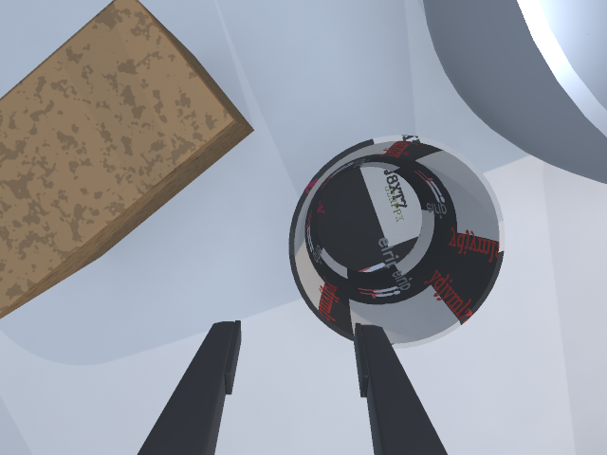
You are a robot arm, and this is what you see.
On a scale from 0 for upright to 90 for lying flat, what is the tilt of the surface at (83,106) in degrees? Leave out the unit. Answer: 90
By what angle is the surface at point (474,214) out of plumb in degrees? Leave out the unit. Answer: 10
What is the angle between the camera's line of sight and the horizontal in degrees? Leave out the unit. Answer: 80
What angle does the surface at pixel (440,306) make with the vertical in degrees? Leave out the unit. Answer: 9
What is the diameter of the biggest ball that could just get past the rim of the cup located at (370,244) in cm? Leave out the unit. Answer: 6.8
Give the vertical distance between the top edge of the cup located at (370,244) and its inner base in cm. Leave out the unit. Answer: 5.6
